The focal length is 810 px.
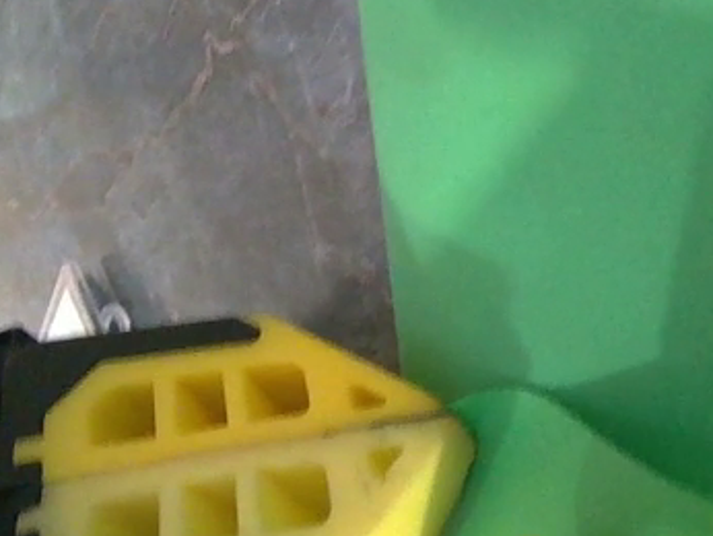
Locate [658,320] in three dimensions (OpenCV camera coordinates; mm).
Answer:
(40, 7, 102)

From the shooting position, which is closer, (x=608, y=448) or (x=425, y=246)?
(x=608, y=448)

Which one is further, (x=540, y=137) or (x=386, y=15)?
(x=386, y=15)

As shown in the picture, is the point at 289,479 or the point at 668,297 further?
the point at 289,479

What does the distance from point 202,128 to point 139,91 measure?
0.105ft

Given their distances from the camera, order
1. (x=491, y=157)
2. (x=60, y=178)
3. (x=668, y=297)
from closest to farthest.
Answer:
(x=668, y=297)
(x=491, y=157)
(x=60, y=178)

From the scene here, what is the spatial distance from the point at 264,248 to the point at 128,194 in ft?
0.223

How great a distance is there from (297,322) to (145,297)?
0.077 metres

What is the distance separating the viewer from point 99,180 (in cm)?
24.5

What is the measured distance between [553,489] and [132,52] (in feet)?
0.504

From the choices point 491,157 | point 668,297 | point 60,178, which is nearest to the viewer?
point 668,297

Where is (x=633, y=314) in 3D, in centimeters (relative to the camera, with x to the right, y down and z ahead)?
(3.8, 0.6, 10.5)

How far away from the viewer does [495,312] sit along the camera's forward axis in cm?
12.6

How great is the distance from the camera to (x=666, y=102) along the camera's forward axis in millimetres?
96

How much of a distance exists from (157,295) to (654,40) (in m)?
0.166

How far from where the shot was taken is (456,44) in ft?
0.401

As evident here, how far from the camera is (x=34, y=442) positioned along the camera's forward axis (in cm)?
12.8

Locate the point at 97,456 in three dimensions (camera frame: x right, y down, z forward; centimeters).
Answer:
(-3.8, 2.8, 12.6)

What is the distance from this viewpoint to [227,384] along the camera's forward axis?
134 millimetres

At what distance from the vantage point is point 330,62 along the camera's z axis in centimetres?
14.9

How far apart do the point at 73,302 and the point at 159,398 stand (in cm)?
13.3

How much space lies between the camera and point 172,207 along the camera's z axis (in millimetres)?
212

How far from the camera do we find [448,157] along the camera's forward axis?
0.128 metres
